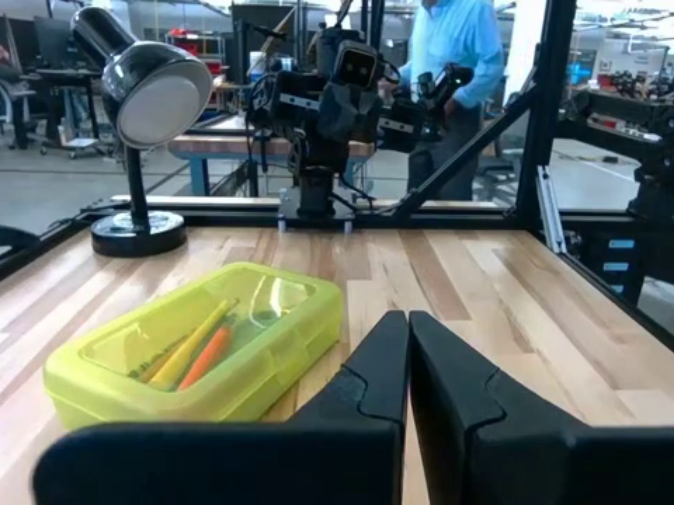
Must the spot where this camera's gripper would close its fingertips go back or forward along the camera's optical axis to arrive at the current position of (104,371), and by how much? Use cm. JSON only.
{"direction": "forward", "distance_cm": 20.2}

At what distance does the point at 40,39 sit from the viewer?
13.992 ft

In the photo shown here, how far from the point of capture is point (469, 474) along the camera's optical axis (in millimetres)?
60

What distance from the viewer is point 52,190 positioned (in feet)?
11.985

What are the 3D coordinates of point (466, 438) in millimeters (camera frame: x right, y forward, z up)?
(18, 60, -25)

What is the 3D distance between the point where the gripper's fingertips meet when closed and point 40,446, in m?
0.329

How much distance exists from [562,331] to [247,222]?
52.0cm

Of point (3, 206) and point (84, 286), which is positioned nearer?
point (84, 286)

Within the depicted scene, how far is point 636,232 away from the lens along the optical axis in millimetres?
804

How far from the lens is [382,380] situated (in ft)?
0.230

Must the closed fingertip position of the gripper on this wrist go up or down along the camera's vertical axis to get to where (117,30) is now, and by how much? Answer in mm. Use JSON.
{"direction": "up", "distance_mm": 272}

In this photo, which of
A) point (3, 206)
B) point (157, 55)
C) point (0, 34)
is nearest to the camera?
point (157, 55)

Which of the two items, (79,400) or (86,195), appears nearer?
(79,400)

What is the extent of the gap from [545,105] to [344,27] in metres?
0.346

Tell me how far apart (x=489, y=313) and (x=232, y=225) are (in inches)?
18.05

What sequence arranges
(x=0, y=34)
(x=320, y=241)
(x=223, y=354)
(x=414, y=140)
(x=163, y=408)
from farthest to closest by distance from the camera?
(x=0, y=34) > (x=320, y=241) > (x=414, y=140) > (x=223, y=354) > (x=163, y=408)

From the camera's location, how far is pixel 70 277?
58.2cm

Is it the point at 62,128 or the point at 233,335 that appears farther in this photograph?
the point at 62,128

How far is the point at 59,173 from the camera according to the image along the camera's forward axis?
4189 millimetres

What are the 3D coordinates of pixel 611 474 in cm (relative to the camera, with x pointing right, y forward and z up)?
(2.1, 3.4, -1.7)

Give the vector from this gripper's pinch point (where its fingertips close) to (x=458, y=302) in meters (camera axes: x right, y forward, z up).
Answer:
(0.124, 0.413, -0.038)

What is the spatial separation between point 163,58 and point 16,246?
32.9 centimetres

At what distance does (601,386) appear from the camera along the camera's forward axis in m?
0.363

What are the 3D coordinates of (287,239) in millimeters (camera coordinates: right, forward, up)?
(-76, 718, 21)

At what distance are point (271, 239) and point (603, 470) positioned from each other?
0.695 metres

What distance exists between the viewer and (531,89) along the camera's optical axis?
705mm

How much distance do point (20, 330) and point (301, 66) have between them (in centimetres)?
45.5
